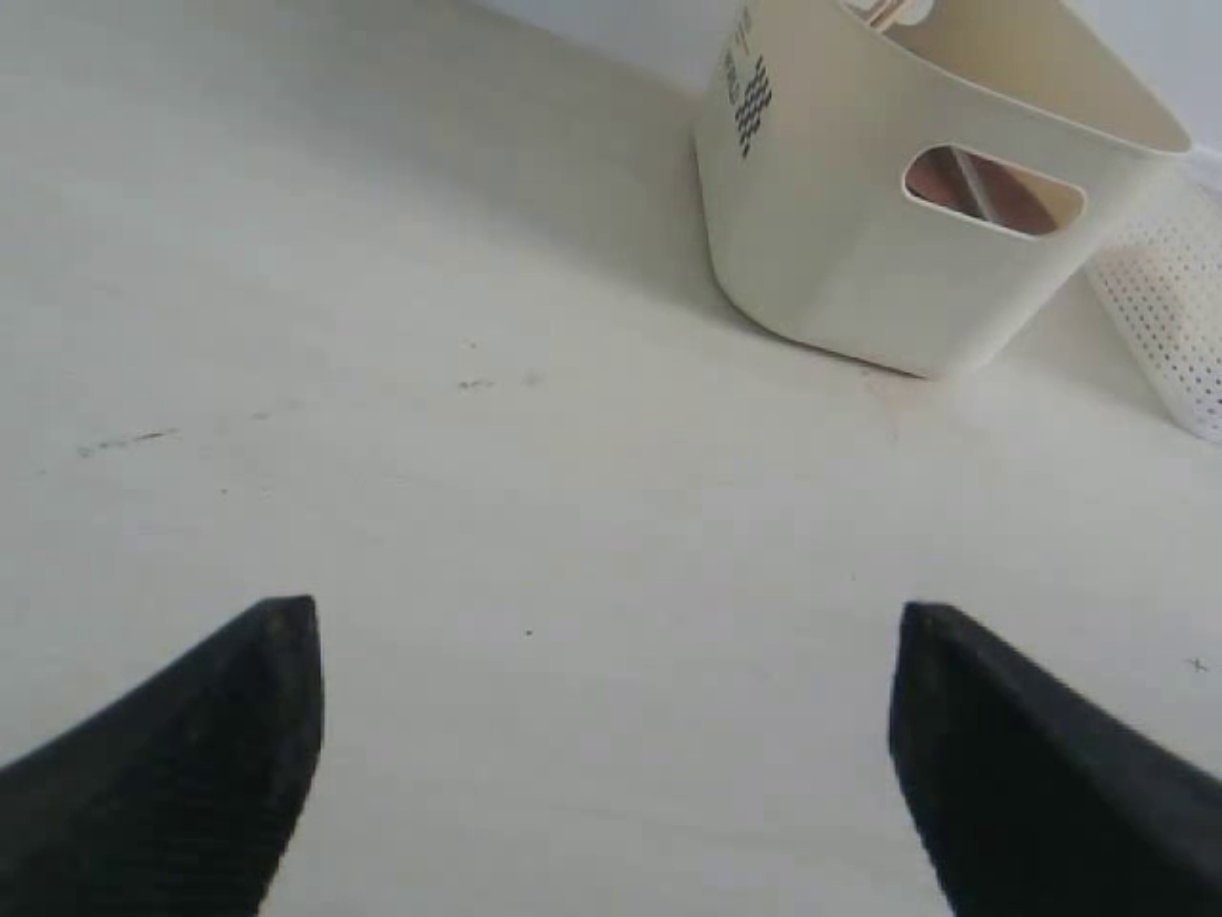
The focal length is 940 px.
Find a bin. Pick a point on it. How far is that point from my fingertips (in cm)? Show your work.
Where the fingertips would meet: at (620, 666), depth ≈ 12.0 cm
Bin: at (841, 268), depth ≈ 41.8 cm
Forward = object depth - fingertip depth = 41.8 - 12.0 = 29.8 cm
Right of the fingertips ≈ 10.2 cm
Down from the fingertips ≈ -9.7 cm
Distance = √(forward² + right² + down²) = √(29.8² + 10.2² + (-9.7)²) = 33.0 cm
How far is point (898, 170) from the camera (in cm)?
38.0
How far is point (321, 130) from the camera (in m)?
0.452
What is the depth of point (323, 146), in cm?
44.3
